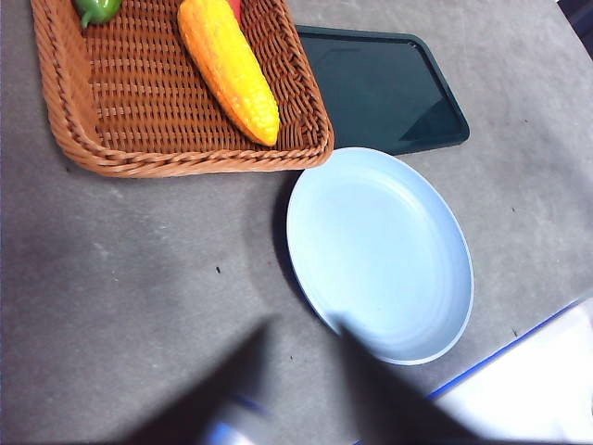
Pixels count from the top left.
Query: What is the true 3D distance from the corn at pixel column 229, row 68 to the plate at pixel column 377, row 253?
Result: 20.9 centimetres
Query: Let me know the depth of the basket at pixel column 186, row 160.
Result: 26.8 centimetres
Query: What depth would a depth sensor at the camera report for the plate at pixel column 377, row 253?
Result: 39.9 centimetres
